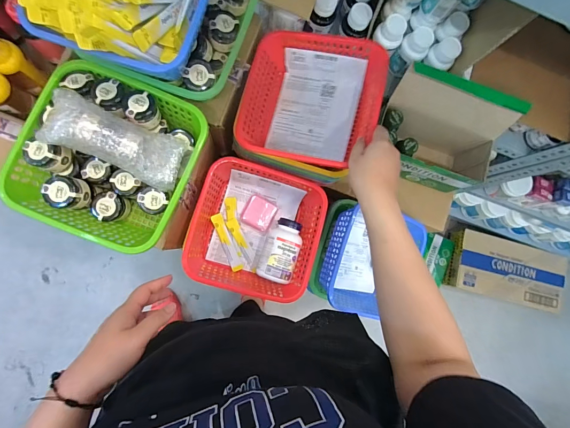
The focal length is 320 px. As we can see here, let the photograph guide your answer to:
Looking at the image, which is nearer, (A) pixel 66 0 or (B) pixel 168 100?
(A) pixel 66 0

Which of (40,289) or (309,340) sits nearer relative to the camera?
(309,340)

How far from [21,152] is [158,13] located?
0.256 metres

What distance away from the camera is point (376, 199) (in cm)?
43.0

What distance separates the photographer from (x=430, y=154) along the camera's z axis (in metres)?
0.753

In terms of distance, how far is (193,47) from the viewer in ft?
1.452

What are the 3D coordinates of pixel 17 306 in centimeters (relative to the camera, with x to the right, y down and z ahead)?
(-99.0, 34.4, 119.2)

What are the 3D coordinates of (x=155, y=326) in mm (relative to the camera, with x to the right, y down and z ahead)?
(-147, 128, 365)

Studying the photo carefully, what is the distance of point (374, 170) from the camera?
0.439 m

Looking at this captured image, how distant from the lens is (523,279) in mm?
1309

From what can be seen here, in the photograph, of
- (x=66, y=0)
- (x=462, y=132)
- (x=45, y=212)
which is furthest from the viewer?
(x=462, y=132)

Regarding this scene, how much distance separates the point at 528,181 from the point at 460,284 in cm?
53.4

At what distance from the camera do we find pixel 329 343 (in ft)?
1.354

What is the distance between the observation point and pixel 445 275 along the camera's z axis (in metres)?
1.330

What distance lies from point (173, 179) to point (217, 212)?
18.5 cm

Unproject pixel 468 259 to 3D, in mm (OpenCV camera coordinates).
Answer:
(747, 184, 1307)

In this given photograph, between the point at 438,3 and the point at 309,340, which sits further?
the point at 438,3

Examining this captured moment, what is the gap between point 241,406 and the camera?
23.5 cm

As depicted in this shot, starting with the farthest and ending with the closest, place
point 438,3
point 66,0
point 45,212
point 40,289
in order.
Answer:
point 40,289 → point 438,3 → point 45,212 → point 66,0

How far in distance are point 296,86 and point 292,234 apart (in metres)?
0.282

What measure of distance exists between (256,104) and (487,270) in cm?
121.8

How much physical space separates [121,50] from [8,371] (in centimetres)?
130.4

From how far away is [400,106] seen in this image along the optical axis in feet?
2.041
